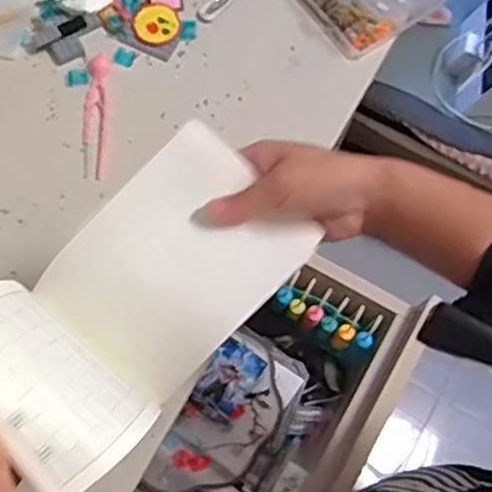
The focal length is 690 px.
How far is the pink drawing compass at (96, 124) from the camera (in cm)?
74.9
